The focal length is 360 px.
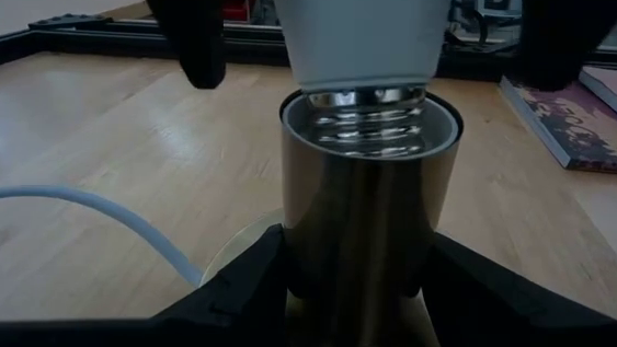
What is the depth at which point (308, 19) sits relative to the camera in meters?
0.066

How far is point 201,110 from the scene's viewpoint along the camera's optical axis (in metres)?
0.268

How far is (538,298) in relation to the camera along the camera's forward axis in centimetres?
6.2

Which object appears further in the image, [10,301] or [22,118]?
[22,118]

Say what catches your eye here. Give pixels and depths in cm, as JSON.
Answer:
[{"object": "metal socket", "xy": [366, 203], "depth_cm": 6.9}]

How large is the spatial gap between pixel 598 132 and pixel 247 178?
8.83 inches

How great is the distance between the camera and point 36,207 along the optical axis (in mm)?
173

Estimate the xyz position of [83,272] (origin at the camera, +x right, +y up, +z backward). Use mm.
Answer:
(-87, -38, -139)

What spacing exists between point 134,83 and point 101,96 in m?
0.033

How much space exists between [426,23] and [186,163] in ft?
0.559

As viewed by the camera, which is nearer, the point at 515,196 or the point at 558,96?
the point at 515,196

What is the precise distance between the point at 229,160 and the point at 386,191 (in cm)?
15.3

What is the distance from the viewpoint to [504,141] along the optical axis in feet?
0.750

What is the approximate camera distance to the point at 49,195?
0.179 m

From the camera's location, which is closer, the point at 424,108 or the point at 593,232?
the point at 424,108

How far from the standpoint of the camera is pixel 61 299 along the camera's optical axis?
0.129m

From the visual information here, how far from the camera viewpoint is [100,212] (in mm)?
169

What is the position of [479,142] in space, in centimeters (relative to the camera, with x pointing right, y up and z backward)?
(11.2, 2.0, -22.7)
